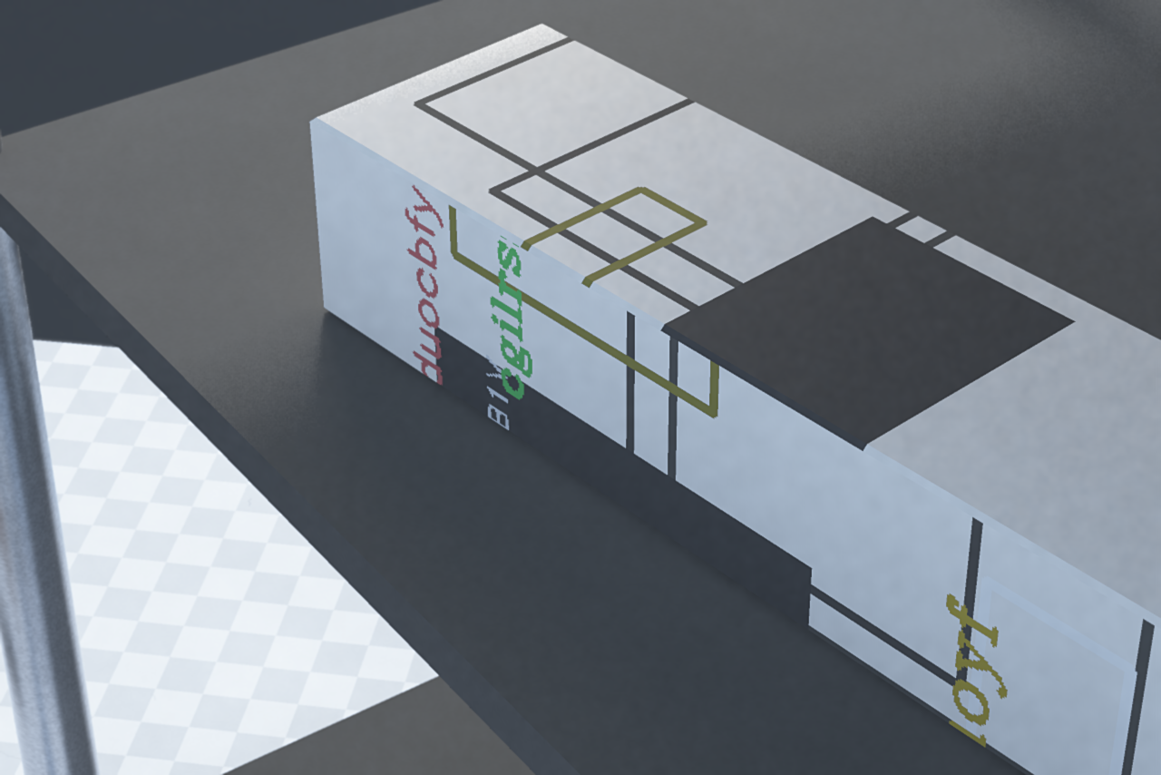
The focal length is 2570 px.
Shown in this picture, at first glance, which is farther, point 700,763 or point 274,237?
point 274,237

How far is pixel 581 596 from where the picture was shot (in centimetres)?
37.4

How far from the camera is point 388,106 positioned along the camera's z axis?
0.417 meters

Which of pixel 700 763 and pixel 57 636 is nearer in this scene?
pixel 700 763

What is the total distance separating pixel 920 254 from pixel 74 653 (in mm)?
245

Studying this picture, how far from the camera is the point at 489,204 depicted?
0.392 m

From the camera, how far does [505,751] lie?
0.608m

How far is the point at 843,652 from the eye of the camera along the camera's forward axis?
0.362m

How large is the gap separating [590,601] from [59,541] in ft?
0.635

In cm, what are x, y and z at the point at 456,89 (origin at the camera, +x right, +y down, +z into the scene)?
(-2.0, -4.9, 42.2)

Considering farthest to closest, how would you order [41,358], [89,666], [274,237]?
[41,358], [89,666], [274,237]

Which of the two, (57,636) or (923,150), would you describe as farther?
(57,636)

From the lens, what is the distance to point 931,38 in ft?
1.692

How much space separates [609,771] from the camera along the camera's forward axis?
344 mm

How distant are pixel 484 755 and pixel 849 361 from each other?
0.897ft

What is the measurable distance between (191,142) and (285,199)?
1.12 inches

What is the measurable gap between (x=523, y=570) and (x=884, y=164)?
134 mm

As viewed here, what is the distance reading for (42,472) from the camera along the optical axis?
0.520 meters

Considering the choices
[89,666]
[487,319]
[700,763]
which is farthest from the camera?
[89,666]

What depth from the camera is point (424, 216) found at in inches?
15.74

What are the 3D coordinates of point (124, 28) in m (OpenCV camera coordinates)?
(-0.162, -0.128, 0.914)

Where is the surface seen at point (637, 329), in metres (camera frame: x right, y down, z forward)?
(0.008, -0.008, 0.369)

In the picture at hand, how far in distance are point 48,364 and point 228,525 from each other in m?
0.099
